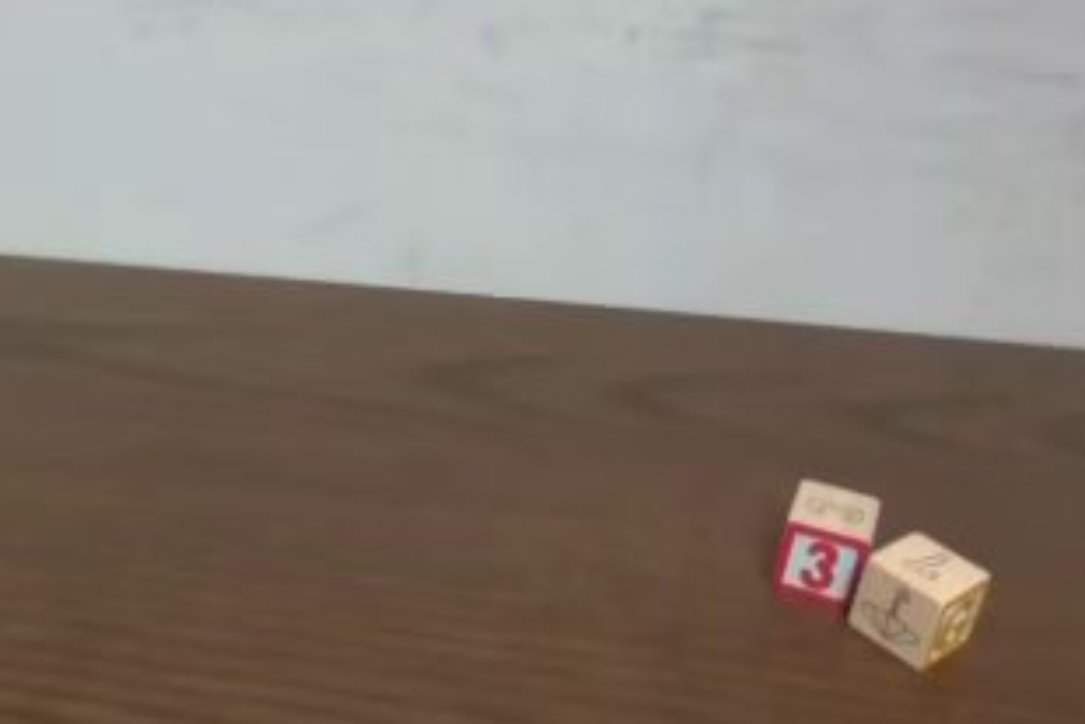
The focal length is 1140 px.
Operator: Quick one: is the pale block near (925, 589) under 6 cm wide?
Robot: Yes
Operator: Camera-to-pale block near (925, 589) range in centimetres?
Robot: Approx. 37 cm
